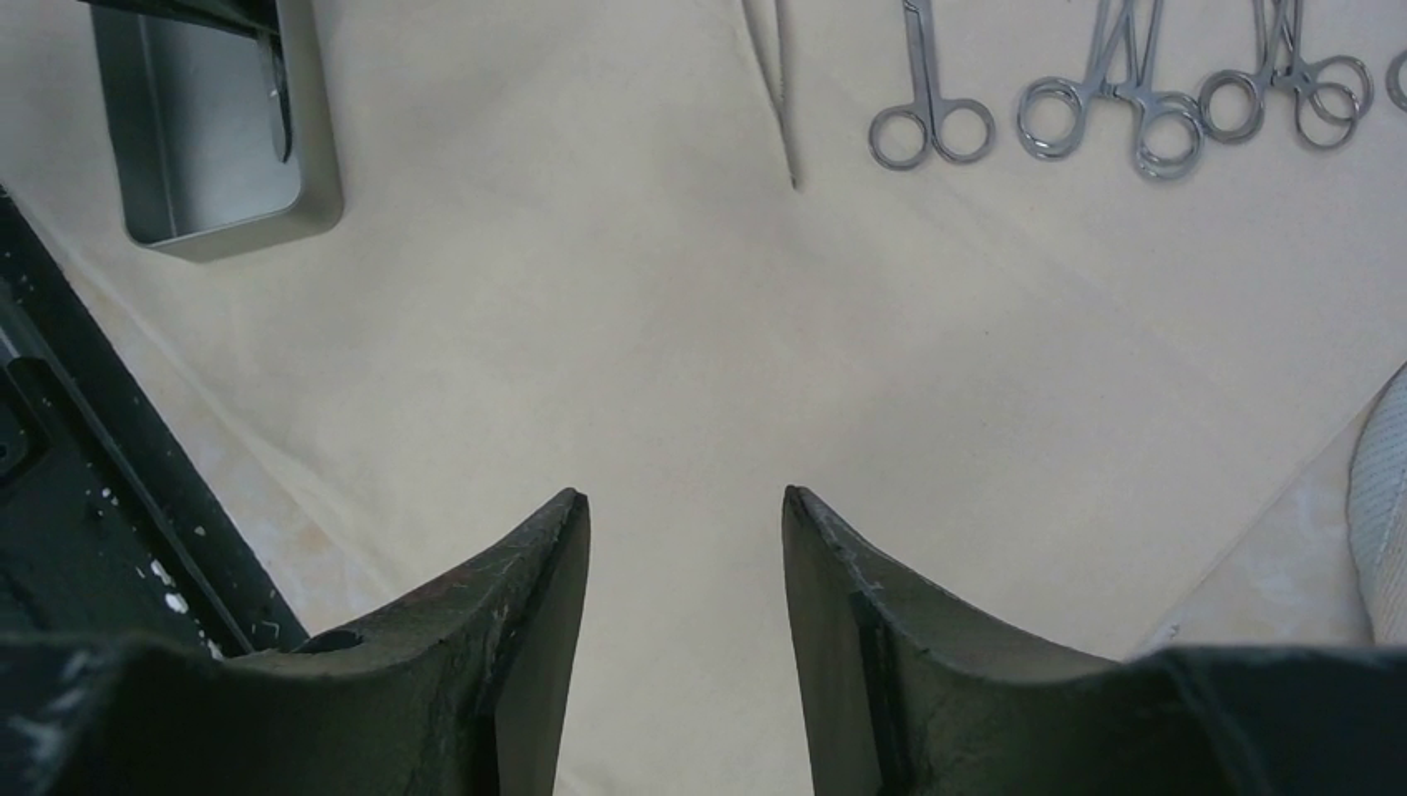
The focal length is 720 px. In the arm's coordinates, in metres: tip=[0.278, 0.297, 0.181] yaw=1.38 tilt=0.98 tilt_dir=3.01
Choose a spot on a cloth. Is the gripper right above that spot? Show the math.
Cloth: at (1042, 352)
Going straight down, the gripper lands at: (720, 492)
Error right in the picture ≈ 0.136 m
Error up in the picture ≈ 0.060 m
Picture right, in the arm's axes = (cos(yaw), sin(yaw)) = (cos(1.38), sin(1.38)) = (0.190, 0.982)
Picture up, in the arm's axes = (-sin(yaw), cos(yaw)) = (-0.982, 0.190)
Move = error right · picture right + error up · picture up = 0.136 · (0.190, 0.982) + 0.060 · (-0.982, 0.190) = (-0.033, 0.145) m
Goal = tip + move = (0.278, 0.297) + (-0.033, 0.145) = (0.245, 0.442) m
Distance to move = √((-0.033)² + 0.145²) = 0.149 m
Lined up (within 0.02 m)? 0.149 ≥ 0.02, so no
